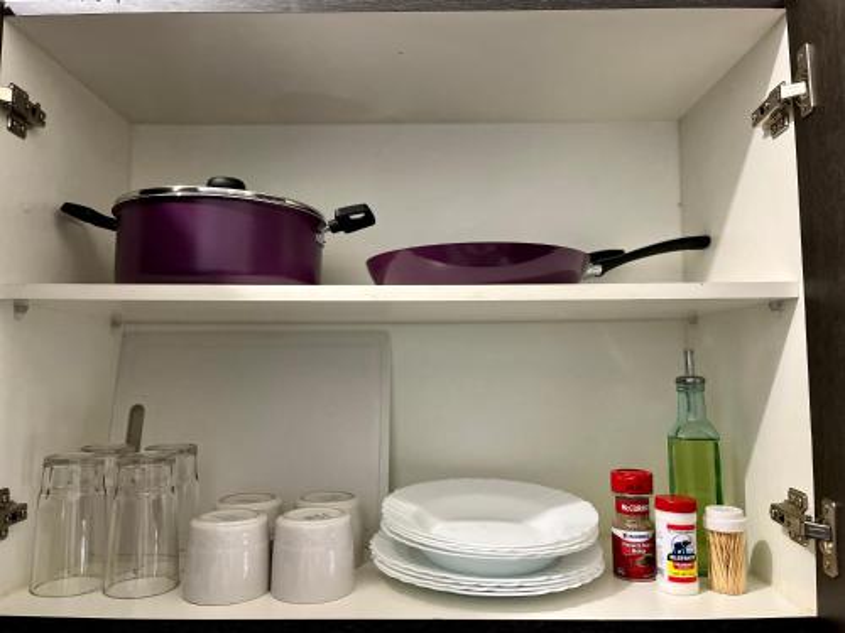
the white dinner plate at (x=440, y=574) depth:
866 millimetres.
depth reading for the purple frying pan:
908 millimetres.
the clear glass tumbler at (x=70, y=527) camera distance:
936 millimetres.
